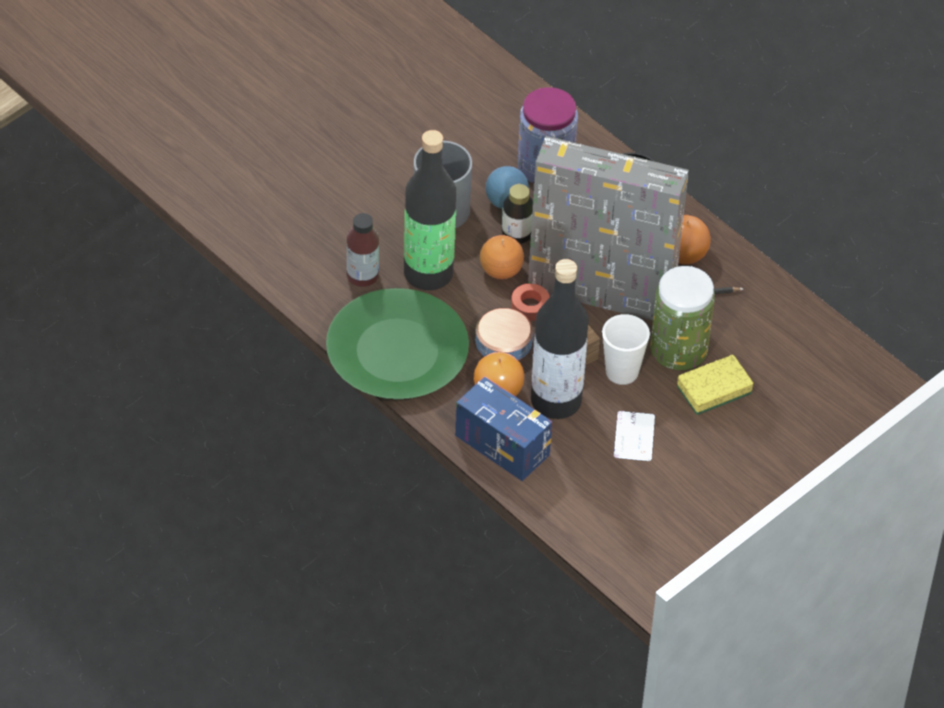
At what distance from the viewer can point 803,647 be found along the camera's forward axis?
5355 millimetres

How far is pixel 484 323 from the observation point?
5278 mm

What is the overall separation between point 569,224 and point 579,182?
0.10 m

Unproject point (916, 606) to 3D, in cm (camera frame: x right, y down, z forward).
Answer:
(70.7, 40.0, 560.9)

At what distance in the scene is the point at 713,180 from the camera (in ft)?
21.77

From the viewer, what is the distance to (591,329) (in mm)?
5259

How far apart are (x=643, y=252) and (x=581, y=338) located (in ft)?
0.70

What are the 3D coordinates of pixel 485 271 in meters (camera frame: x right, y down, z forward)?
(0.020, -0.125, 5.363)

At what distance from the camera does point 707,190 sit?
661.8cm

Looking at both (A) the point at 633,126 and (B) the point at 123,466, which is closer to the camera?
(B) the point at 123,466

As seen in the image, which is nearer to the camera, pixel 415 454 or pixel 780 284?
pixel 780 284

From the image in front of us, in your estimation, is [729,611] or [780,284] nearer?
[729,611]

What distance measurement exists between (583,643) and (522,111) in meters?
1.02

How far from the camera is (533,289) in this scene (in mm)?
5344

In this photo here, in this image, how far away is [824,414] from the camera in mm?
5232

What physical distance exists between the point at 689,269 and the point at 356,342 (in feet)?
1.68

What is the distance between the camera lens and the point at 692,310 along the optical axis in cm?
516.7
